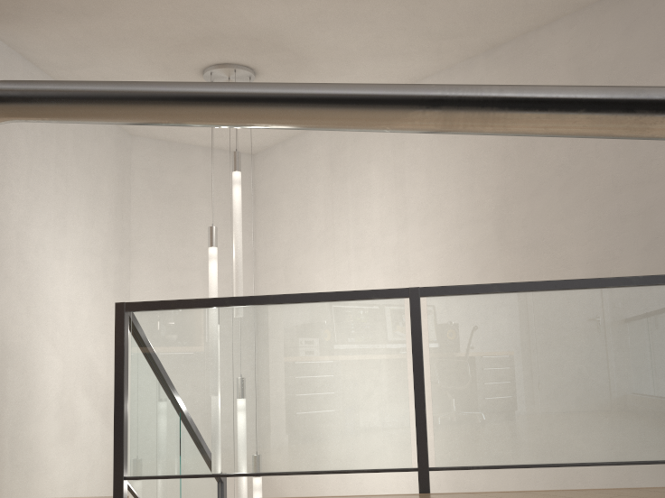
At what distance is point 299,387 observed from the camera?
4.05m

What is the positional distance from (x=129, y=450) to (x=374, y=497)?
1334mm

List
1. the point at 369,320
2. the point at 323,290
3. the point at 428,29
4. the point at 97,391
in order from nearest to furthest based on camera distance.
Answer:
1. the point at 369,320
2. the point at 428,29
3. the point at 97,391
4. the point at 323,290

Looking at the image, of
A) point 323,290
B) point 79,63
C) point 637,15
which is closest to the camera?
point 637,15

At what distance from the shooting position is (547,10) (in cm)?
476

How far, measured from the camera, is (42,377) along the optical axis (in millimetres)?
5311

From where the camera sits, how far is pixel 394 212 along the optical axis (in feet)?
19.8

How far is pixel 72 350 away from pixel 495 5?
12.1 feet

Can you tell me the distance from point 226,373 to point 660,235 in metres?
2.41

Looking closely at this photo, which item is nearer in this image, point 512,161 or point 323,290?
point 512,161

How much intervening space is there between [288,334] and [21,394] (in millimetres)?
1993

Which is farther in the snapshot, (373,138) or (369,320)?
(373,138)

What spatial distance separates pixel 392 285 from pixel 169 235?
87.5 inches

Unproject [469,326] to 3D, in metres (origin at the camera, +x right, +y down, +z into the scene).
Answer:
(0.68, 0.38, 3.97)

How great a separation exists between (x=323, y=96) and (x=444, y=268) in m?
5.38

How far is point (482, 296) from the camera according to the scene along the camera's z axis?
3.98 metres

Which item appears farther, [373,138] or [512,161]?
[373,138]

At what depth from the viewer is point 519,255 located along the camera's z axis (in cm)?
501

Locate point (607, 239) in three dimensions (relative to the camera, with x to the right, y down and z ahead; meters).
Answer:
(1.57, -0.05, 4.50)

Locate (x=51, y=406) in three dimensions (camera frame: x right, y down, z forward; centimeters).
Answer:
(-185, 104, 541)

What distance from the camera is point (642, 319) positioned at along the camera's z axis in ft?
12.6

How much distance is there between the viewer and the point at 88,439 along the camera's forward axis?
5901mm

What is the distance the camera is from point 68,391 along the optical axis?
18.5ft
